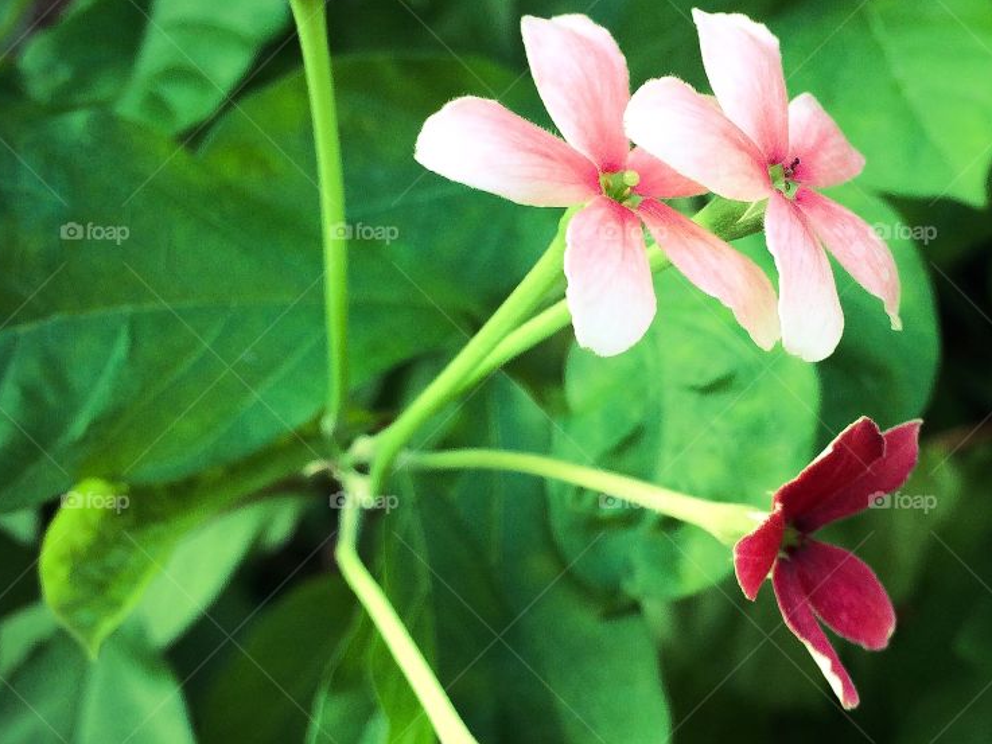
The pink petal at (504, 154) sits 17.2 centimetres from the camera.
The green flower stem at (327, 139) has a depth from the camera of 19.8 centimetres.
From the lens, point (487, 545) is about 23.9 centimetres away.
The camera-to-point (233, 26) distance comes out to 28.1 centimetres.
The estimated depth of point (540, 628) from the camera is 23.2 centimetres.
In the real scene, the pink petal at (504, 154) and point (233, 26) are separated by 12.1 centimetres, point to point.
